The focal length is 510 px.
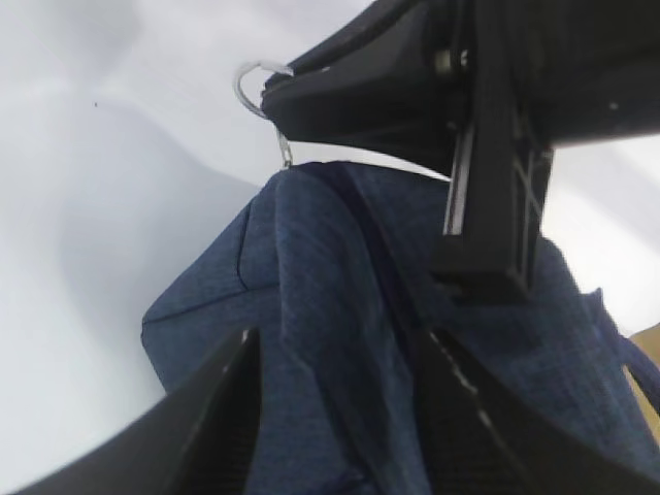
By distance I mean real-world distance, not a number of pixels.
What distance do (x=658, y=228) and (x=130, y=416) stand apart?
0.426 m

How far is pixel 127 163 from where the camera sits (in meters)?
0.283

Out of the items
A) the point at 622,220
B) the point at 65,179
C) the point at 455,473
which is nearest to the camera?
the point at 455,473

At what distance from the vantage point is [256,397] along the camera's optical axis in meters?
0.110

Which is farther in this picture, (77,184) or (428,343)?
(77,184)

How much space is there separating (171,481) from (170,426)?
1.5 cm

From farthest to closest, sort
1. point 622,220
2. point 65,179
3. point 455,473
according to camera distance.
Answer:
point 622,220, point 65,179, point 455,473

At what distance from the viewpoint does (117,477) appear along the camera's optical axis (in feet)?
0.206

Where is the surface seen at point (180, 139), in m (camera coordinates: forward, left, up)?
(0.295, 0.086, 0.053)

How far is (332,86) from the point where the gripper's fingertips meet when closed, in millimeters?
79

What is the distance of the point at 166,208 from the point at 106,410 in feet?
0.365

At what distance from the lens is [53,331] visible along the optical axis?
0.262 meters

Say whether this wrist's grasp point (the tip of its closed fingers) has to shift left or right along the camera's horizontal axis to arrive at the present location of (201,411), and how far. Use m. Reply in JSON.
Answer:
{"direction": "left", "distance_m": 0.023}

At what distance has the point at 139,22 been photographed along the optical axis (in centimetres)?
29.4

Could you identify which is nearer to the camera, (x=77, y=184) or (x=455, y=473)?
(x=455, y=473)

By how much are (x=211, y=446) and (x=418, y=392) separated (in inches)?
2.10

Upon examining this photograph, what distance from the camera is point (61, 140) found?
273 mm

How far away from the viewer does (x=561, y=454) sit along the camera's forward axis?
70 millimetres

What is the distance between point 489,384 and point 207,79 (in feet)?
0.866

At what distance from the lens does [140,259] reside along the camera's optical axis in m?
0.280

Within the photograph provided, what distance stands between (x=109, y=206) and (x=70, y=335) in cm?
7.0

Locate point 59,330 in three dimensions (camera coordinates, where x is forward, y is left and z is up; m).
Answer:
(0.263, 0.139, -0.051)

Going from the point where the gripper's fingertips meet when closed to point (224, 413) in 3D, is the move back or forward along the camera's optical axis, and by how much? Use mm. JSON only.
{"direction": "back", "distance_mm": 35}

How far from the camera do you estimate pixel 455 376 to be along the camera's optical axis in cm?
9.2

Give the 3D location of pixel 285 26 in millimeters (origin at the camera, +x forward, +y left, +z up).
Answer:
(326, 29, 131)

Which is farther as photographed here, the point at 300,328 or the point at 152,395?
the point at 152,395

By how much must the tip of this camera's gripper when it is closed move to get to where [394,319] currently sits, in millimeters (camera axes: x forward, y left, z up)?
(22, -15, 11)
